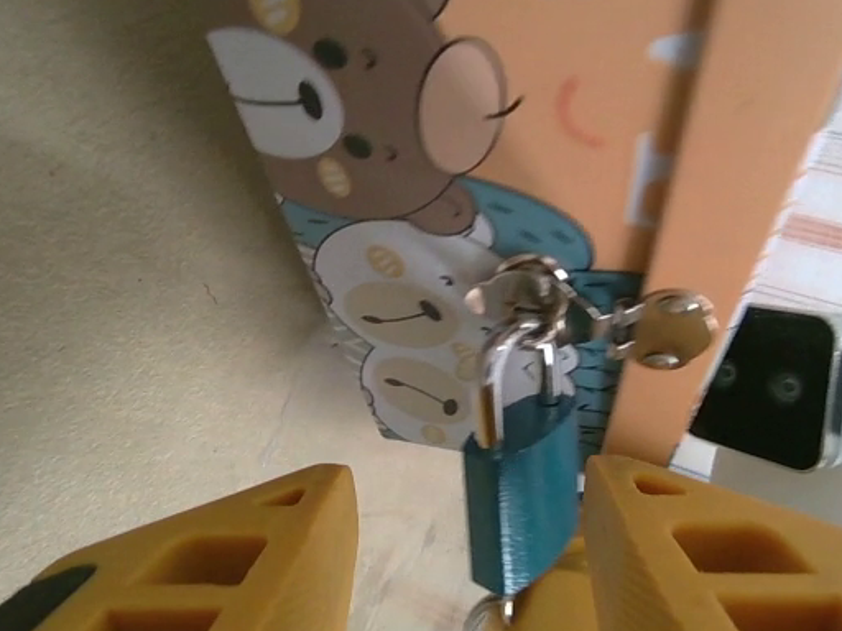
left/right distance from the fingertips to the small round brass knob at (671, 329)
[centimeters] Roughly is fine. Right by 3 cm.
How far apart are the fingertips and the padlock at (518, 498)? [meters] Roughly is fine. 0.01 m.
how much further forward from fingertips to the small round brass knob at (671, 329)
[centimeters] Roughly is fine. 1 cm.
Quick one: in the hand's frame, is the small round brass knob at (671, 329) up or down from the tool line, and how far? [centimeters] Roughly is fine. Up by 2 cm.
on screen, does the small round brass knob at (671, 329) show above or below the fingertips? Above.
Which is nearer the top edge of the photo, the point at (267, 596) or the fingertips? The fingertips.
